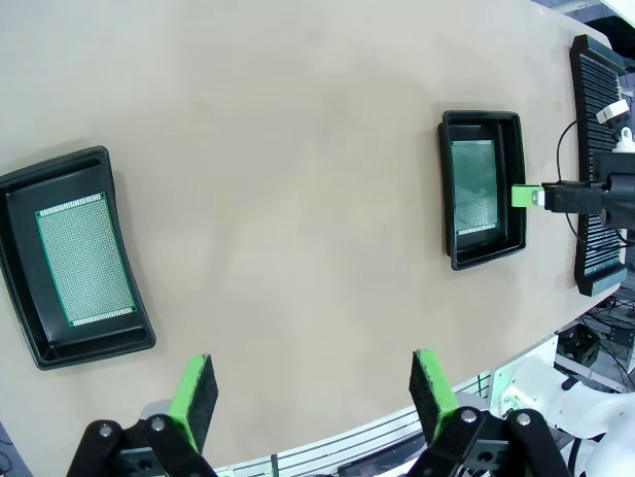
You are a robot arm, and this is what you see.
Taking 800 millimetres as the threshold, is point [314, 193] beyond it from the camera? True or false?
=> False
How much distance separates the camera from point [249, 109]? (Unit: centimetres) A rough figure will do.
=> 35
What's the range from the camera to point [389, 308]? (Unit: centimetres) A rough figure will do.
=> 44
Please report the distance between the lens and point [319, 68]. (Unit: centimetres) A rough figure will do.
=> 36
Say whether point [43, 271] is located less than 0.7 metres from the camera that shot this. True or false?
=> True
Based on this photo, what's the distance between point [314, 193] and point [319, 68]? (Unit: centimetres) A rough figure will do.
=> 13
